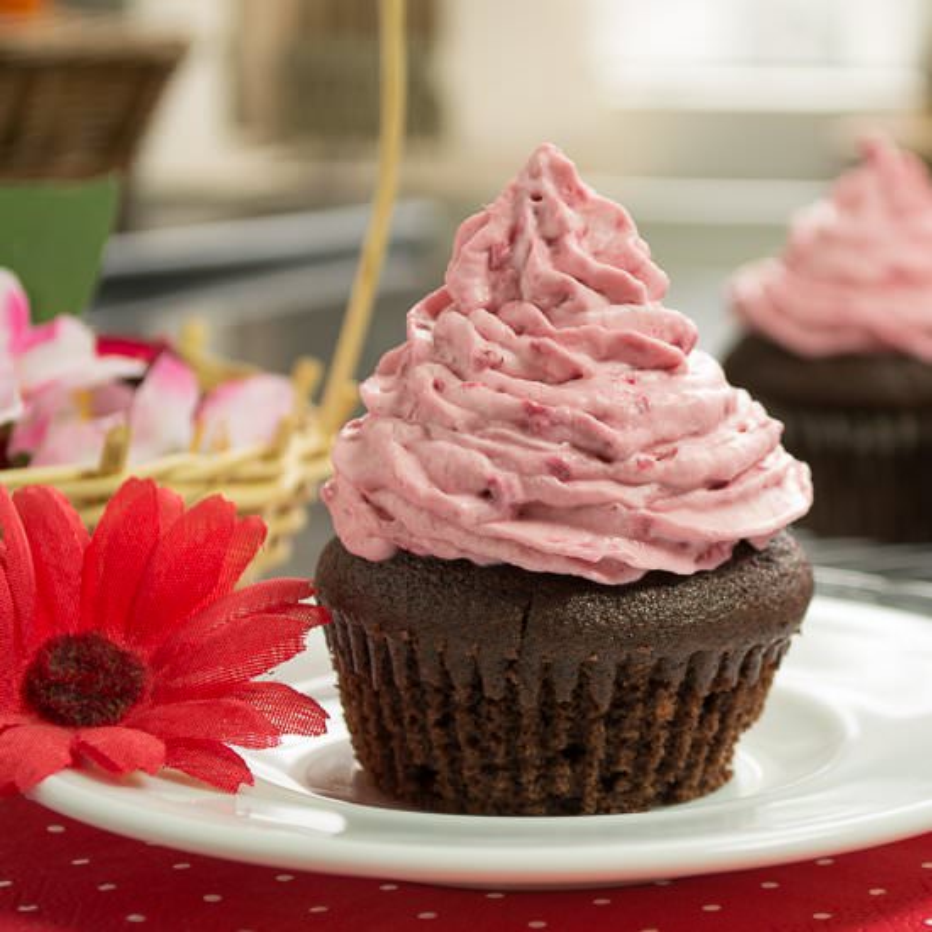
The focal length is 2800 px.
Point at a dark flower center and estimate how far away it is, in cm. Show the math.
Position in the image: (83, 682)
Edge pixels: (24, 682), (144, 680)
Apparent size = sqrt((144 - 24)**2 + (682 - 680)**2) = 120 px
Actual size ~ 1.6 cm
Distance = focal length * actual size / apparent size = 2800 * 1.6 / 120 = 37.3 cm
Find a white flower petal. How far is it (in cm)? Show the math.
Position in the image: (70, 358)
Edge pixels: (21, 353), (144, 366)
Apparent size = sqrt((144 - 21)**2 + (366 - 353)**2) = 124 px
Actual size ~ 2.0 cm
Distance = focal length * actual size / apparent size = 2800 * 2.0 / 124 = 45.2 cm
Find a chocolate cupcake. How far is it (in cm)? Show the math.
Position in the image: (556, 527)
Edge pixels: (556, 151), (556, 812)
Apparent size = 812 - 151 = 661 px
Actual size ~ 9.5 cm
Distance = focal length * actual size / apparent size = 2800 * 9.5 / 661 = 40.2 cm
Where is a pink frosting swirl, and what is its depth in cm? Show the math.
Position in the image: (558, 410)
Edge pixels: (388, 353), (809, 495)
Apparent size = sqrt((809 - 388)**2 + (495 - 353)**2) = 444 px
Actual size ~ 6.4 cm
Distance = focal length * actual size / apparent size = 2800 * 6.4 / 444 = 40.4 cm
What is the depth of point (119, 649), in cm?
38.9
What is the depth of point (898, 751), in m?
0.40
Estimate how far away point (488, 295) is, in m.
0.41
